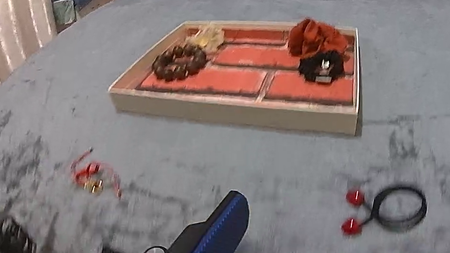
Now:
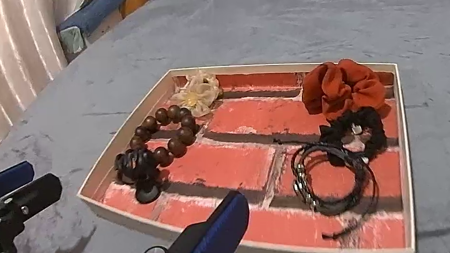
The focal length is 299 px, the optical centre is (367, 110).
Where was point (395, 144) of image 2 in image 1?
[351, 74]
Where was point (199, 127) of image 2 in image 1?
[208, 59]
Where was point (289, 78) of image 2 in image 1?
[278, 35]
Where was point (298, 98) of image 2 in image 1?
[284, 47]
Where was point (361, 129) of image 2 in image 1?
[328, 64]
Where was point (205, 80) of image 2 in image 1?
[215, 29]
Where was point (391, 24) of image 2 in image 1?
[357, 11]
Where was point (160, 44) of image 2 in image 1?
[166, 11]
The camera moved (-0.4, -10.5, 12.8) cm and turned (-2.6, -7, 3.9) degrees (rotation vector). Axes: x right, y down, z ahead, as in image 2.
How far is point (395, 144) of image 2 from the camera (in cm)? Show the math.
Same point in image 1: (351, 74)
Lens distortion: small
Corrected for the turn = (351, 74) rotated by (2.6, 7, -3.9) degrees = (385, 60)
Parallax in y = 60 - 144 = -84 px
Pixels from centre = 60 - 110 = -50 px
Depth = (focal length * move down - pixels from centre * move ahead) / parallax = (299 * (-10.5) - (-50) * 12.8) / (-84) = (-3139.5 - (-640)) / (-84) = -2499.5 / (-84) = 29.8 cm
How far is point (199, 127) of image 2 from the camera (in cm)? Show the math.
Same point in image 1: (208, 59)
Lens distortion: too large to triangulate
Estimated depth ≈ 32.1 cm
